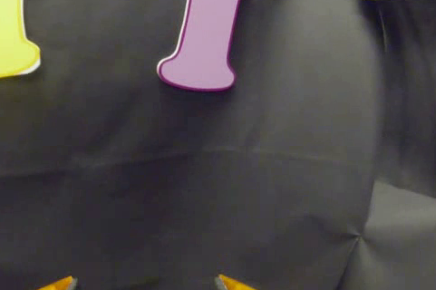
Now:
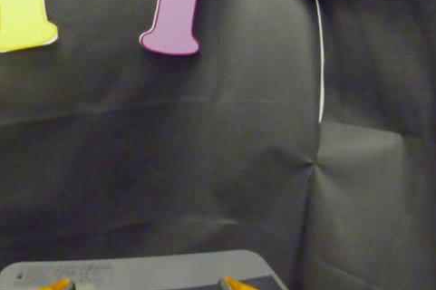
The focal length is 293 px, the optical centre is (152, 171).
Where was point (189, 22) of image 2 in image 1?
[226, 43]
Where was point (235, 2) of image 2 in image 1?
[283, 20]
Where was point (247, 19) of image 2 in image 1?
[298, 44]
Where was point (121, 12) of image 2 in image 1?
[132, 26]
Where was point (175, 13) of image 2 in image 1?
[207, 30]
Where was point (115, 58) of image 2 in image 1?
[122, 91]
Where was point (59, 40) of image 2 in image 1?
[43, 66]
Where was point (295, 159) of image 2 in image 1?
[338, 230]
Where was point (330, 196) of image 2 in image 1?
[370, 274]
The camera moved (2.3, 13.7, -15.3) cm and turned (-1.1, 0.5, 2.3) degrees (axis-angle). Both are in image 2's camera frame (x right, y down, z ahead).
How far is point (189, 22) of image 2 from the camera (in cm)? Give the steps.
Same point in image 1: (226, 43)
Lens distortion: too large to triangulate
Estimated depth ~ 59.3 cm
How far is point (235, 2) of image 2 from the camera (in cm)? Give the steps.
Same point in image 1: (283, 20)
Lens distortion: too large to triangulate
Estimated depth ~ 57.8 cm
